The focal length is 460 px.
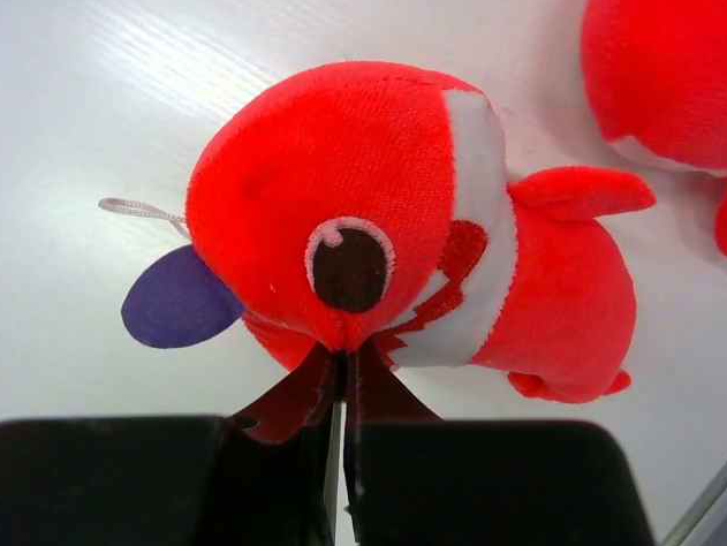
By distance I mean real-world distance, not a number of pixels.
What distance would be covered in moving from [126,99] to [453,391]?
0.23 m

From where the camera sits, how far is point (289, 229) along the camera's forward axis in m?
0.11

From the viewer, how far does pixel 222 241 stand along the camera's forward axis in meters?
0.12

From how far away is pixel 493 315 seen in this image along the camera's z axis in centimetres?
13.7

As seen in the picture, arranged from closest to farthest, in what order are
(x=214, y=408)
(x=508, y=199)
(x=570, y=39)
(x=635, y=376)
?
(x=508, y=199)
(x=570, y=39)
(x=635, y=376)
(x=214, y=408)

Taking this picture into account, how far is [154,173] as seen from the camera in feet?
0.80

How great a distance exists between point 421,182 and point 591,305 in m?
0.09

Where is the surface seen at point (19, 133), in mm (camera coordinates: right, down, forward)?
(-189, -77, 248)

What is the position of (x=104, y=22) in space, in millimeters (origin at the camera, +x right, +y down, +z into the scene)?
(-134, -130, 235)

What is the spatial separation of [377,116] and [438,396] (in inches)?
7.17

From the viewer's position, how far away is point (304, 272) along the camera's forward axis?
11.2 cm

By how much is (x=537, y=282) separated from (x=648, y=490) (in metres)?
0.19

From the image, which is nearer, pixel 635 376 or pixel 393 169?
pixel 393 169

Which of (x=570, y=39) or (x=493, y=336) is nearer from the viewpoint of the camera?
(x=493, y=336)

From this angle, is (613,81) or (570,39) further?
(570,39)

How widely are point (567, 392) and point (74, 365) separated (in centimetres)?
26.8

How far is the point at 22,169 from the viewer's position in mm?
251

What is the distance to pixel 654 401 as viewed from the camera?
24.2 cm

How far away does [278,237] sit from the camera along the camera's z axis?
0.11 m

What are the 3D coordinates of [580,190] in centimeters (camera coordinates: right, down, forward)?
(6.5, -2.5, 13.6)

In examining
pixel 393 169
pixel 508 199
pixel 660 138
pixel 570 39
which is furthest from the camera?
pixel 570 39

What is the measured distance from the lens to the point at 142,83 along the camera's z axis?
0.780ft
